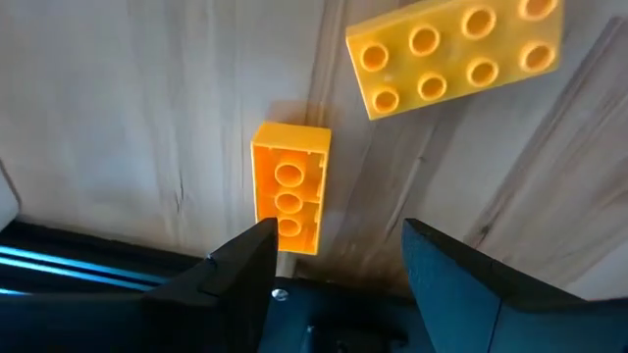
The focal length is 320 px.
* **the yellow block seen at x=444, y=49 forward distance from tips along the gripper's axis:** 1.4 cm
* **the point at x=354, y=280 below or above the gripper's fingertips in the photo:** below
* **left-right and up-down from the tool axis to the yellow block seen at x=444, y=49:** 3.1 cm right and 6.0 cm up
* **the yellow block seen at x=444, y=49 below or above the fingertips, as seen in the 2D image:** above
